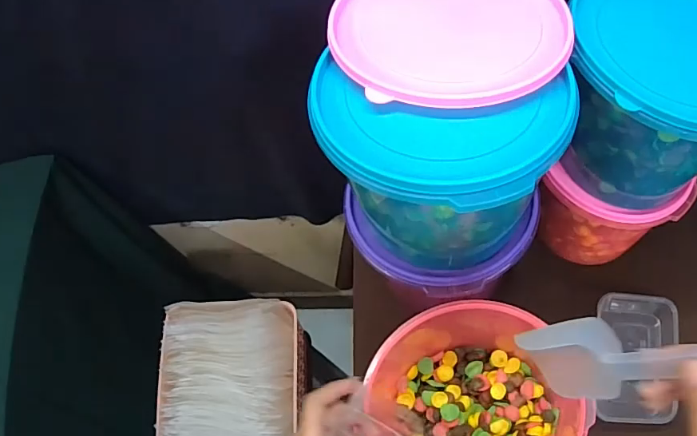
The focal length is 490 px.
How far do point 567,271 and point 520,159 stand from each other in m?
0.361

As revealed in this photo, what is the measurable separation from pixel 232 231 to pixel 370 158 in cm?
67.9

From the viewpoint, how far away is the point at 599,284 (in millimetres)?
616

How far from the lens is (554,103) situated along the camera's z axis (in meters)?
0.336

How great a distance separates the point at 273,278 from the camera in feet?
3.800

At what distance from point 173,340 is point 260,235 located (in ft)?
1.099

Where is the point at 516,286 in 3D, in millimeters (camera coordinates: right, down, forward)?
(220, 90, 617)

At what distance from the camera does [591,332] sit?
0.261 meters

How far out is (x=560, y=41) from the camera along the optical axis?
354 mm

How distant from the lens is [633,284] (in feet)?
1.985

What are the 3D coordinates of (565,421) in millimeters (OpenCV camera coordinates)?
(219, 213, 441)

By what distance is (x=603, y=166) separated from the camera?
0.428 m

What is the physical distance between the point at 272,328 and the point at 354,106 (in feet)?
1.328

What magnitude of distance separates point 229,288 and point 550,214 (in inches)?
34.07

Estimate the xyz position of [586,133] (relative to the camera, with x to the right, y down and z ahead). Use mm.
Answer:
(216, -81, 410)

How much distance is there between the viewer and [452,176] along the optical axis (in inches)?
13.12

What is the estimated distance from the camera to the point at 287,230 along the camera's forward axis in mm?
963
